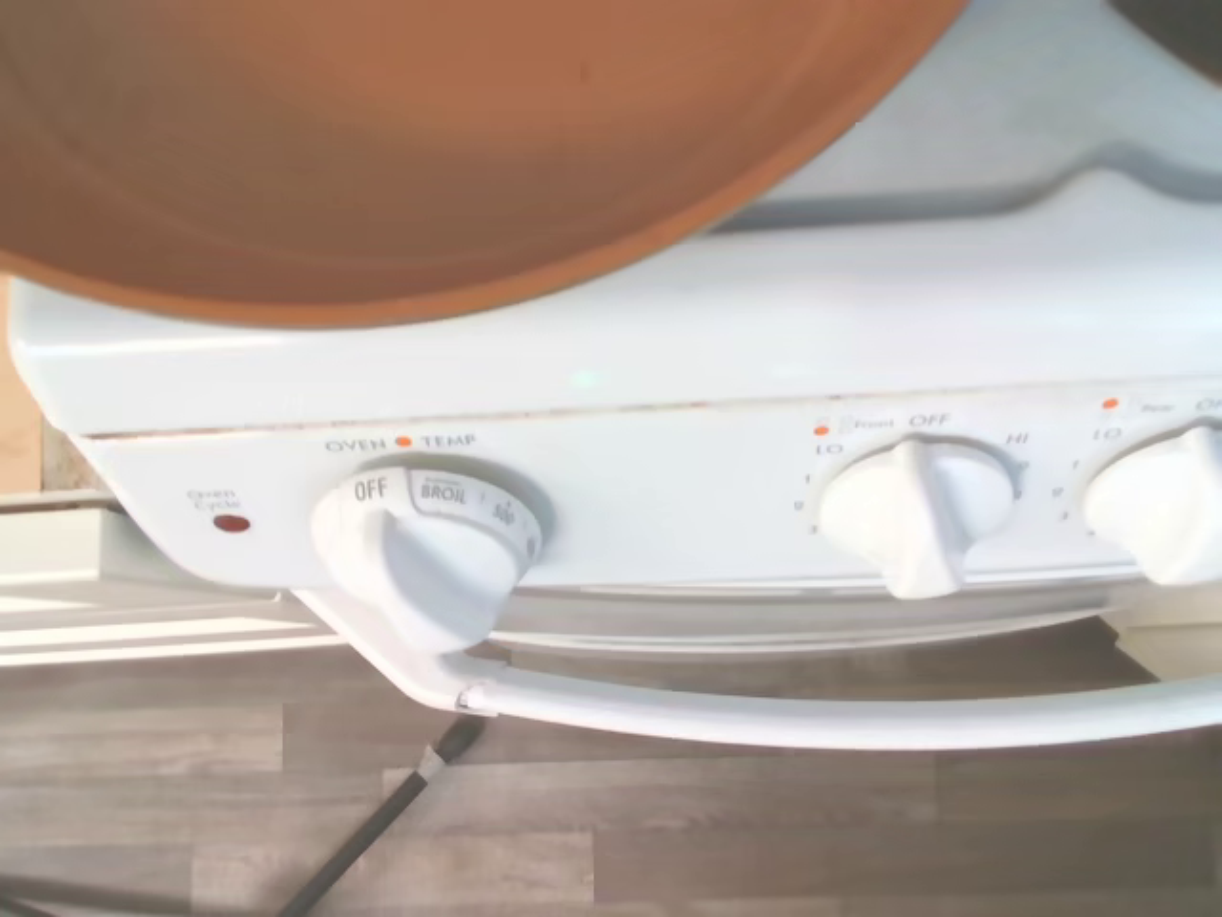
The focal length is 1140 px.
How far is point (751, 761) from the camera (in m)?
1.147
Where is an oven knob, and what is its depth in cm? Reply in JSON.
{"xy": [426, 545], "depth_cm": 29.2}
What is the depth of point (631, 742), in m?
1.153
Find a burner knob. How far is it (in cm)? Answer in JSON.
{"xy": [915, 516], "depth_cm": 28.4}
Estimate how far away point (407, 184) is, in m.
0.256
